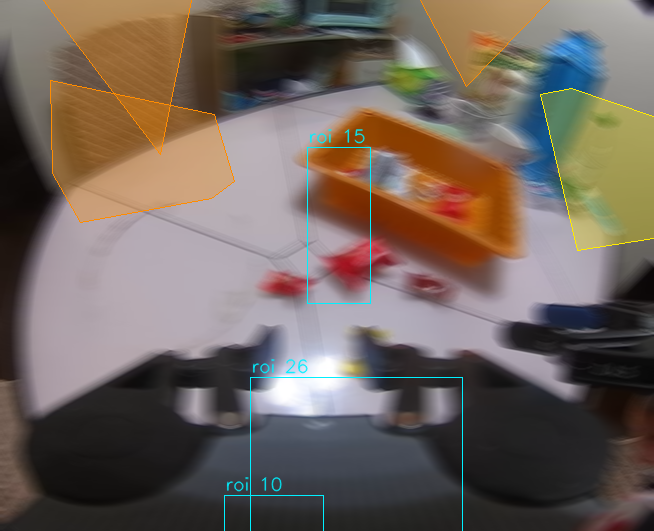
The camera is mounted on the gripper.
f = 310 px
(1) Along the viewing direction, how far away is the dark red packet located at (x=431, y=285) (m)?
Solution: 0.314
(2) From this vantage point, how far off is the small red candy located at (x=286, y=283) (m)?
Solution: 0.294
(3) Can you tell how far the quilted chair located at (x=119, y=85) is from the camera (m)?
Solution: 0.735
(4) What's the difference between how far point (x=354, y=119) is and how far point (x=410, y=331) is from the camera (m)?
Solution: 0.132
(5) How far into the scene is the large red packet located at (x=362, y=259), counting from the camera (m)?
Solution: 0.306
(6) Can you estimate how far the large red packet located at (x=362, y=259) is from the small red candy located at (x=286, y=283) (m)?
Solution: 0.079
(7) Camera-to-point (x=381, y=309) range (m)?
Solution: 0.309
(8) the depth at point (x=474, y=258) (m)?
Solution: 0.338
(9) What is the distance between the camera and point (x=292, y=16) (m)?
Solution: 0.989
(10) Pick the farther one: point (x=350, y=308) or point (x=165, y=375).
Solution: point (x=350, y=308)
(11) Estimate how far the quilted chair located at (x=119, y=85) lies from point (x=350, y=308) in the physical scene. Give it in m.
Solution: 1.033
